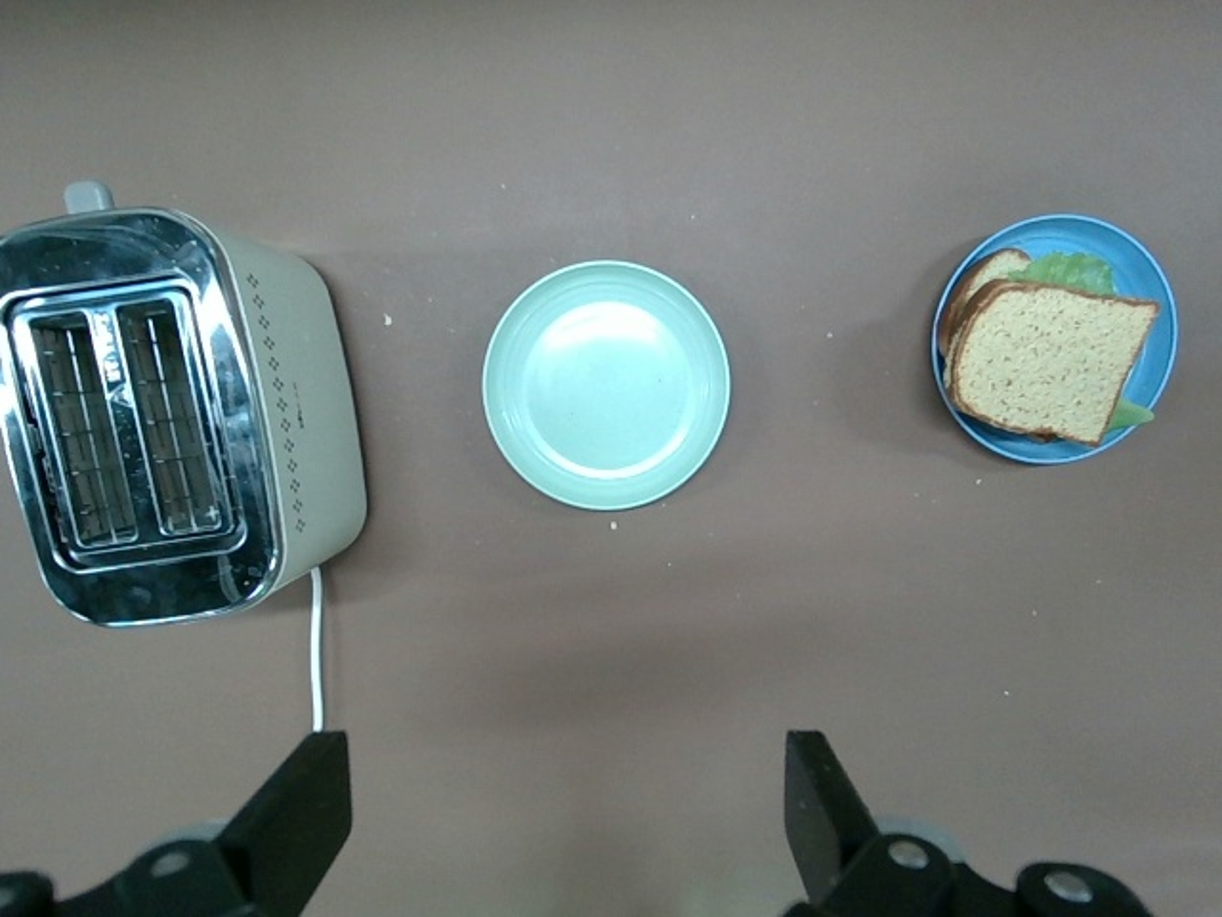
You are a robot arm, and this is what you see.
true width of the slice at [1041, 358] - 13.8 cm
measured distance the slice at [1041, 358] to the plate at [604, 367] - 33.5 cm
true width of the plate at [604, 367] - 19.7 cm
